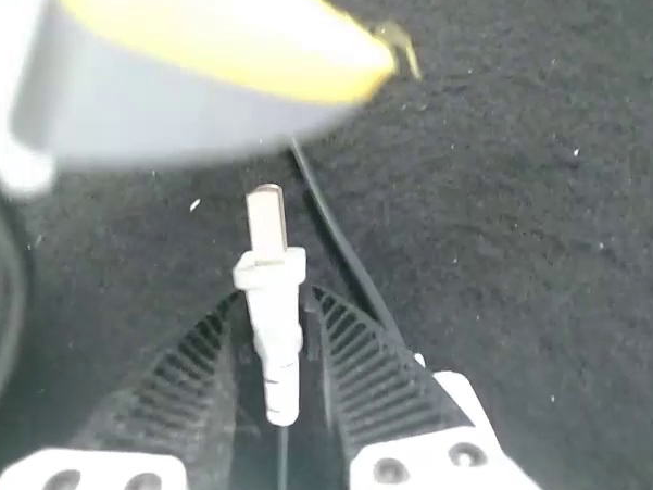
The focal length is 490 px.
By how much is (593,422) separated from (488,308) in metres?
0.047

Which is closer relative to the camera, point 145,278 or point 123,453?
point 123,453

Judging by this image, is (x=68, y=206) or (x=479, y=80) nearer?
(x=68, y=206)

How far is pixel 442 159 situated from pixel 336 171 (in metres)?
0.036

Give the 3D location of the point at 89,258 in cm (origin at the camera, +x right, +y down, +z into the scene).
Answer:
(-7.1, 0.4, 14.7)

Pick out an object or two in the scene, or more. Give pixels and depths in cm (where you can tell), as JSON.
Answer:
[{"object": "thin black cord", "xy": [336, 236]}, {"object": "white plug", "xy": [267, 275], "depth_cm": 11.0}]

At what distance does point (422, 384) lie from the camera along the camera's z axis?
3.67 inches

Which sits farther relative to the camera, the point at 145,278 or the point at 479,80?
the point at 479,80

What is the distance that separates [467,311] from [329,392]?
3.11 inches

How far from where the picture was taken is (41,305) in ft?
0.469

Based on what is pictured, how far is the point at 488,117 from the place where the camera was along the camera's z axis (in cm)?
17.0

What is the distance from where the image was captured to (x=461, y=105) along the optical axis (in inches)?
6.66

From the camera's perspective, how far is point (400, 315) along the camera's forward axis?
0.156m

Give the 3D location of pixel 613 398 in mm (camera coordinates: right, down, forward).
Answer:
(91, 48, 160)

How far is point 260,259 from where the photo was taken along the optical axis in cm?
11.0

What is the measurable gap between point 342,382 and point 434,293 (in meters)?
0.071

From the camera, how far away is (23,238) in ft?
0.476

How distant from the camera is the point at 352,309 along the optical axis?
0.380 feet
